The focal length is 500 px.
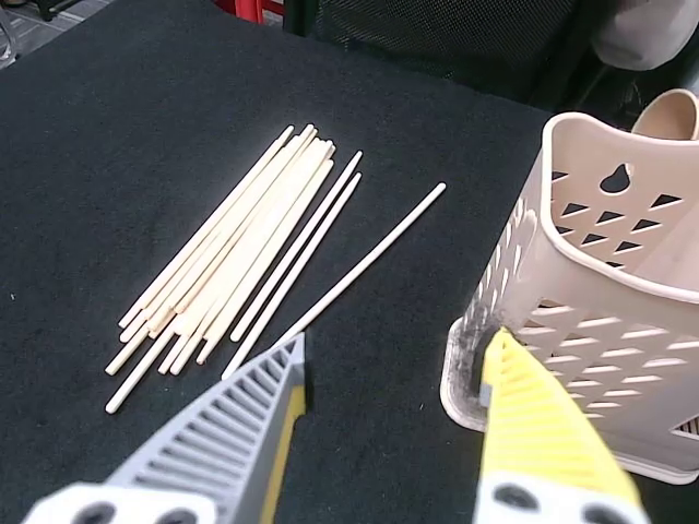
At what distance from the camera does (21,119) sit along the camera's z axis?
399mm

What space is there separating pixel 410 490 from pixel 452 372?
2.77 inches

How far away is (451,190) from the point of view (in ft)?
1.265

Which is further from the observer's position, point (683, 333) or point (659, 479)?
point (659, 479)

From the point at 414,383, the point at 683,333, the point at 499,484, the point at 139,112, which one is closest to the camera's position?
the point at 499,484

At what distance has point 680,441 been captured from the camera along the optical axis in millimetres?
235

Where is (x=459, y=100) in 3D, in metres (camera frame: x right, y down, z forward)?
(0.111, -0.142, 0.454)

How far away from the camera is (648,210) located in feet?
0.690

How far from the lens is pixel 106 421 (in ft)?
0.884

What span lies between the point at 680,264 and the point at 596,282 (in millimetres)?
93

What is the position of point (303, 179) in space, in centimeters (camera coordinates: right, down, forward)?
(-2.6, -5.8, 37.7)

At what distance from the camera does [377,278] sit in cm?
33.1

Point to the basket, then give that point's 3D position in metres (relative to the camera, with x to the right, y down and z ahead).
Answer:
[579,135], at (0.092, -0.046, 0.190)

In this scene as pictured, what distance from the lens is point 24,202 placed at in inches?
13.91

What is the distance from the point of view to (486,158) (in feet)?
1.348

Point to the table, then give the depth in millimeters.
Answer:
(110,131), 399 millimeters

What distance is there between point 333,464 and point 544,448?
19.1cm

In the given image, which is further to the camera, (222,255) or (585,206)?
(222,255)

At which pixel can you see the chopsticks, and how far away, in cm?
(235, 257), 33.1 cm

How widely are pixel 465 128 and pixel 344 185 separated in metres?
0.130
